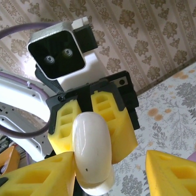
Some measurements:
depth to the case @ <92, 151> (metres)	0.086
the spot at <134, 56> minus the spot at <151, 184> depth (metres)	0.619
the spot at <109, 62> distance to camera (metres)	0.707
